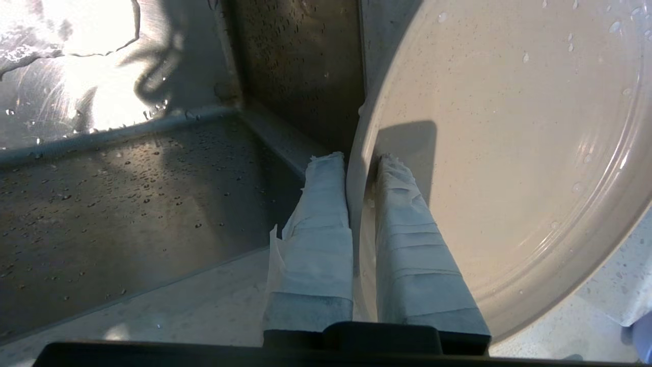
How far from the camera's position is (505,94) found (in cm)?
15.0

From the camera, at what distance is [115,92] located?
0.286 m

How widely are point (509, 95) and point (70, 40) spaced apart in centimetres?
32.5

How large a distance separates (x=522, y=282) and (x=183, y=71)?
32.7cm

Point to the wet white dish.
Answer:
[509,128]

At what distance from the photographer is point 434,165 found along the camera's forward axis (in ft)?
0.497

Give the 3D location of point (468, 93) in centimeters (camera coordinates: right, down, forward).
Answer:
(6.1, -4.0, 14.1)

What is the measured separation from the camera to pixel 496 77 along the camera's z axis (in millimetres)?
143

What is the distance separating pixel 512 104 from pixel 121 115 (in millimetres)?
309

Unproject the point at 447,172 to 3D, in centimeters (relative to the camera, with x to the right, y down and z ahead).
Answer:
(5.8, -0.6, 15.7)

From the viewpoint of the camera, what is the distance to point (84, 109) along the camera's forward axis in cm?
27.9

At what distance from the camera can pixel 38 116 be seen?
0.271 m

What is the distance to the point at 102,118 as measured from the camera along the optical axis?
0.943ft

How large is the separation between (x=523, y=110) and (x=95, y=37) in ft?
1.055

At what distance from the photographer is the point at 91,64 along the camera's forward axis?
273mm
